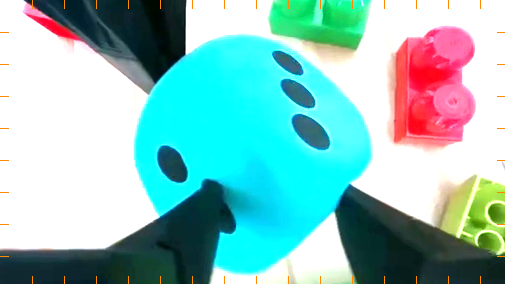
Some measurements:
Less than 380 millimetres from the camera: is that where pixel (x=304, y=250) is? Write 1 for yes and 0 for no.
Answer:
1
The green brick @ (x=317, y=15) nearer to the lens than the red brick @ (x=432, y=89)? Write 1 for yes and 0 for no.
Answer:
0
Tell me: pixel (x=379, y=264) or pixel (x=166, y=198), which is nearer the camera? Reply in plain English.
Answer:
It's pixel (x=379, y=264).
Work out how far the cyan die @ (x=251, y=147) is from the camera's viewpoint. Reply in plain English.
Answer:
91 millimetres, roughly.
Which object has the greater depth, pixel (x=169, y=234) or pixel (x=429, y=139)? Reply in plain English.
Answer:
That would be pixel (x=429, y=139).
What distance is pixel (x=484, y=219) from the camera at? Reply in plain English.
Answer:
146 millimetres or so.
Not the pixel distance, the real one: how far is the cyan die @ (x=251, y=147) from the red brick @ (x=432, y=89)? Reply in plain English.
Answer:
About 115 millimetres.
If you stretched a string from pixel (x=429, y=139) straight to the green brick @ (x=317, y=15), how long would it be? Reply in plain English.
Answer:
101 millimetres
